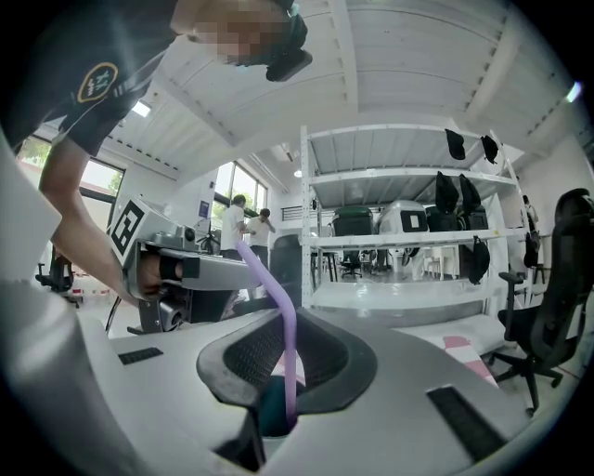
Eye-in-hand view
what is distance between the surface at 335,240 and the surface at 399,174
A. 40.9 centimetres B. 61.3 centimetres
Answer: B
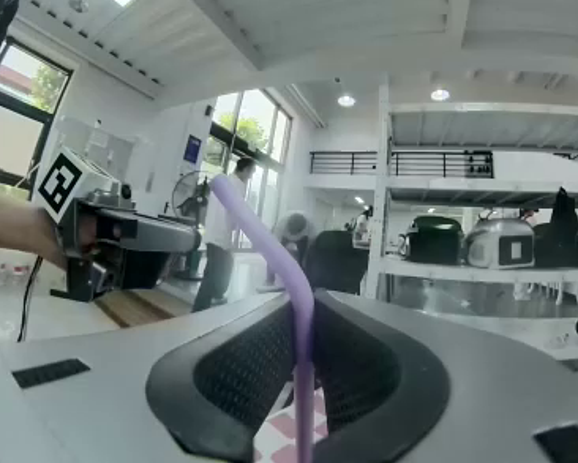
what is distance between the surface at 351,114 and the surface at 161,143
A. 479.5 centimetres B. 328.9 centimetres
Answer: A
